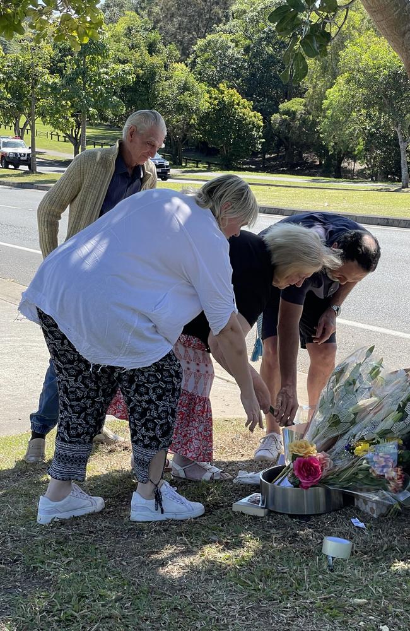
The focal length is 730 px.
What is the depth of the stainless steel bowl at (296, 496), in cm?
329.7
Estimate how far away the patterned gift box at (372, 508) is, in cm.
322.5
